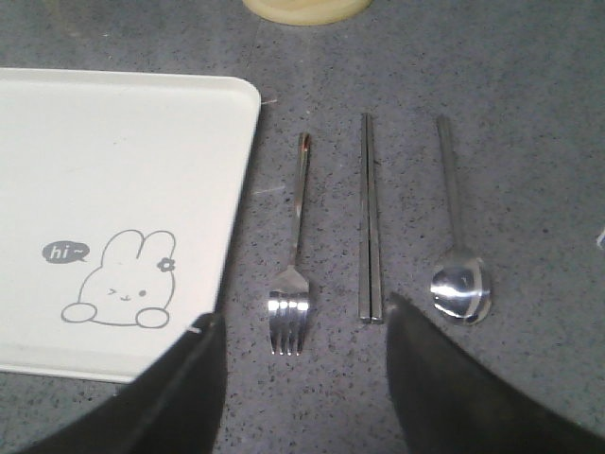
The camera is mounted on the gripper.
How far do the fingertips need to slide left or right to match up with the spoon? (in cm) Round it.
=> Right by 10 cm
Are the gripper fingertips closer than 14 cm to the utensil at <371, 288>?
=> No
Along the approach direction, how far must the gripper still advance to reach the spoon? (in cm) Round it.
=> Approx. 16 cm
